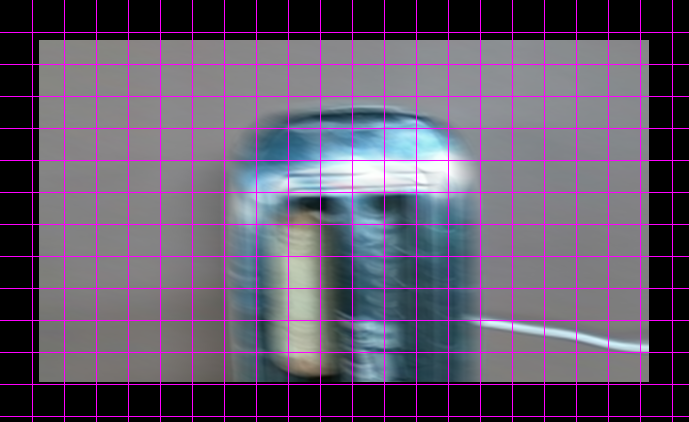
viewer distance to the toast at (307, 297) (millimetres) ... 446
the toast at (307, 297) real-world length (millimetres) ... 109
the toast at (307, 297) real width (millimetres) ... 37
